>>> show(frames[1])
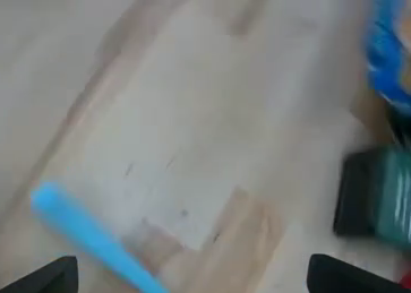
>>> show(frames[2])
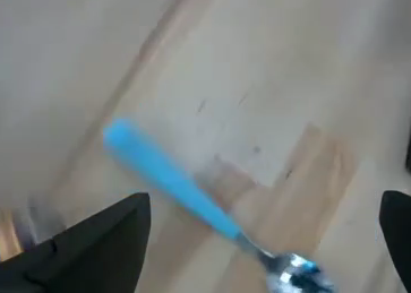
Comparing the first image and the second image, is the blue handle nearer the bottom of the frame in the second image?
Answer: no
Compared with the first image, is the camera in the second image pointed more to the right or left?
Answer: left
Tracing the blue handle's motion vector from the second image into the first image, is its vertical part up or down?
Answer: down
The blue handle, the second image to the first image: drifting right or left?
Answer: left
